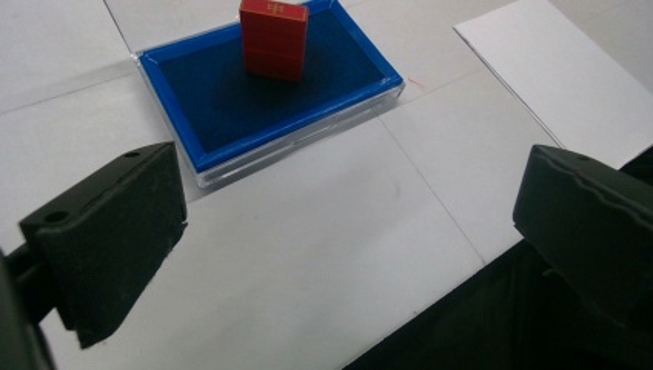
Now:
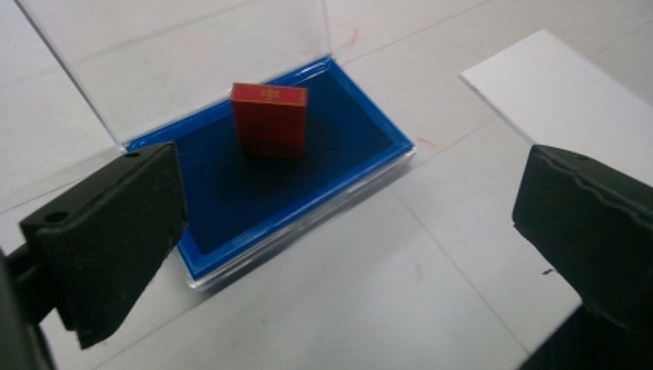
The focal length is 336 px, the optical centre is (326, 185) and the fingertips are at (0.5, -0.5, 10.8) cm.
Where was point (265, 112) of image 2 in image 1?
[270, 26]
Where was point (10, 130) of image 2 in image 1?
[27, 36]
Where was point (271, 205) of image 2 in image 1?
[268, 119]
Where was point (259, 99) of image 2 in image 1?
[265, 11]
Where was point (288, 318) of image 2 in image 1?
[278, 216]
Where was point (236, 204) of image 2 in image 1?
[237, 114]
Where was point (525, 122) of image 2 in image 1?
[510, 75]
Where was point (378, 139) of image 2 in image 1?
[370, 72]
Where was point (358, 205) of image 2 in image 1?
[348, 130]
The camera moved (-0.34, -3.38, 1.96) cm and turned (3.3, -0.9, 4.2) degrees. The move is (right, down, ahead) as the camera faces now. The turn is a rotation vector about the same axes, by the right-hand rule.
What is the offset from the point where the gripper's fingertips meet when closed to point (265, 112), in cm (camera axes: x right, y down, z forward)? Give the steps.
Match in image 1: (270, 26)
Lens distortion: small
Without the rotation = (270, 26) rotated by (-3.3, 0.9, -4.2) degrees = (266, 54)
Disparity in y = 54 - 112 = -58 px
Pixels from centre = 54 - 185 = -131 px
Depth = (focal length · move down - pixels from centre · move ahead) / disparity = (336 · (-3.38) - (-131) · 1.96) / (-58) = (-1135.68 - (-256.76)) / (-58) = -878.92 / (-58) = 15.2 cm
Right of the camera = (x - centre x) · depth / focal length = (265 - 326) · 15.2 / 336 = -2.8 cm
Down from the camera = (y - centre y) · depth / focal length = (112 - 185) · 15.2 / 336 = -3.3 cm
Offset = (right, down, depth) - fingertips = (-2.8, -3.3, 15.2) - (0.5, -0.5, 10.8) = (-3.3, -2.8, 4.4) cm
Would the fingertips close on that exact spot? no
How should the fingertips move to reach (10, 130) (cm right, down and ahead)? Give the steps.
Match in image 1: (27, 36)
Lens distortion: small
Without the rotation = (27, 36) rotated by (-3.3, 0.9, -4.2) degrees = (34, 82)
Disparity in y = 82 - 130 = -48 px
Pixels from centre = 82 - 185 = -103 px
Depth = (focal length · move down - pixels from centre · move ahead) / disparity = (336 · (-3.38) - (-103) · 1.96) / (-48) = (-1135.68 - (-201.88)) / (-48) = -933.8 / (-48) = 19.5 cm
Right of the camera ≈ -18.6 cm
Down from the camera ≈ -3.2 cm
Offset = (right, down, depth) - fingertips = (-18.6, -3.2, 19.5) - (0.5, -0.5, 10.8) = (-19.1, -2.7, 8.7) cm
Would the fingertips close on that exact spot? no
